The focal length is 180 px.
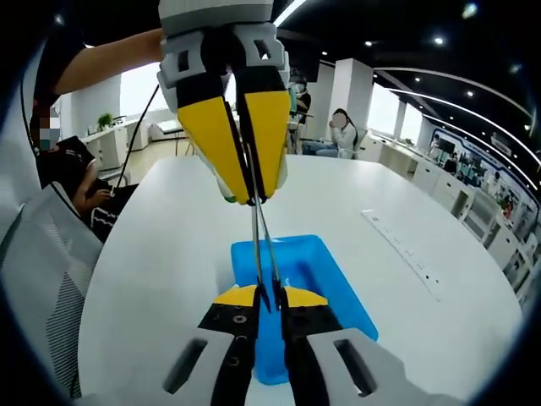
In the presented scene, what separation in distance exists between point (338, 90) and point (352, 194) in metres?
4.22

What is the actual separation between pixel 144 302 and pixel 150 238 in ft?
0.42

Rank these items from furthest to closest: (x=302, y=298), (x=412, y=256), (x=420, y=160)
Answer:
(x=420, y=160)
(x=412, y=256)
(x=302, y=298)

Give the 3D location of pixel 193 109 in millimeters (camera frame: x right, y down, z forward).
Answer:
(-33, -41, 62)

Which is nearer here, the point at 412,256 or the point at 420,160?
the point at 412,256

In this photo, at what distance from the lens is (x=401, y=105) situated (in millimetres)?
3931

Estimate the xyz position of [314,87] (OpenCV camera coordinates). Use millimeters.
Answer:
(1094, -3033, 3730)

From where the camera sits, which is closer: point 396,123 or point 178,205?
point 178,205

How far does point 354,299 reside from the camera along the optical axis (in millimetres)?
162

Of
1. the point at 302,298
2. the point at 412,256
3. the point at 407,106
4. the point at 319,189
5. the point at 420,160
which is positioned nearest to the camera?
the point at 302,298

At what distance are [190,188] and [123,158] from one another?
334.2cm

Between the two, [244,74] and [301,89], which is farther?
[301,89]

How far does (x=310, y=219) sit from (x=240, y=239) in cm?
15.6

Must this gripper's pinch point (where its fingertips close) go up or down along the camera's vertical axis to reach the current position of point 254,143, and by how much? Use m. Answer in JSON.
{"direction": "up", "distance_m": 0.087}

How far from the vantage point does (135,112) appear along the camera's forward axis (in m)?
2.95

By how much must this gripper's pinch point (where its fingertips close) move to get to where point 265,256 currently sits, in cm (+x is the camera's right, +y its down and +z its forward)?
(-1.3, 0.5, 10.9)

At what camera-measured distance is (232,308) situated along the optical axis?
0.08 m

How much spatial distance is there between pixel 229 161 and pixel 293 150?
2403mm

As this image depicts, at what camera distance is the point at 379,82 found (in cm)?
363.3

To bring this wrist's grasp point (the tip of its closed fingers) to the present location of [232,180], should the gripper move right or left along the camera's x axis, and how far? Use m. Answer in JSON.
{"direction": "left", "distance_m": 0.019}

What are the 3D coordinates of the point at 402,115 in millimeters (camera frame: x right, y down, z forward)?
(4283, -2991, 4114)

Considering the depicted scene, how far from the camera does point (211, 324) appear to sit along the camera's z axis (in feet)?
0.20

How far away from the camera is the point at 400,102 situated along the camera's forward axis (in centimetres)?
388.4

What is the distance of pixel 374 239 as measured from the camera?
0.33 meters

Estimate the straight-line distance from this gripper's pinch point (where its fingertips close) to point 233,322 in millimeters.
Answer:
65

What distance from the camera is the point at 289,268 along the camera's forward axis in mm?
252

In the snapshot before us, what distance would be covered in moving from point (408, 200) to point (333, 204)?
0.39 metres
